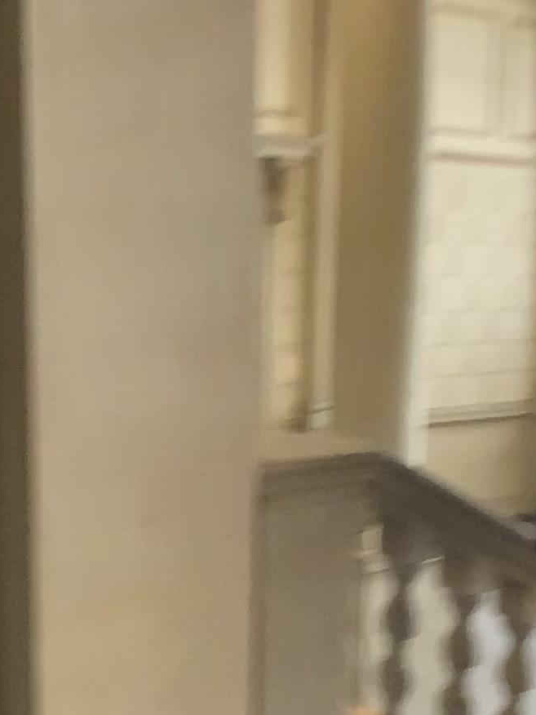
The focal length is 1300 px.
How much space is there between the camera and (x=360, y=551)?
3427 mm

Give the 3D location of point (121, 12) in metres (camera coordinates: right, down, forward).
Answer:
(-0.28, -0.64, 2.51)

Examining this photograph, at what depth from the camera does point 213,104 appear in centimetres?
266

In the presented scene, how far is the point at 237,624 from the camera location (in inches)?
110

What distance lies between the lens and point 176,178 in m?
2.61

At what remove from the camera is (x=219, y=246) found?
268cm

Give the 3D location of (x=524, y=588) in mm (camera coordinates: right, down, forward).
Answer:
(794, 711, 3974)

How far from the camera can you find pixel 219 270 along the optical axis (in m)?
2.68

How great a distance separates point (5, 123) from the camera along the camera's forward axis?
2.48 metres

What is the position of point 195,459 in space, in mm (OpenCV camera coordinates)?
(-151, 212, 2682)

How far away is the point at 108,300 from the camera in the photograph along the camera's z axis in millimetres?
2516

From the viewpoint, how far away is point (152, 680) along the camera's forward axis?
2.64 m
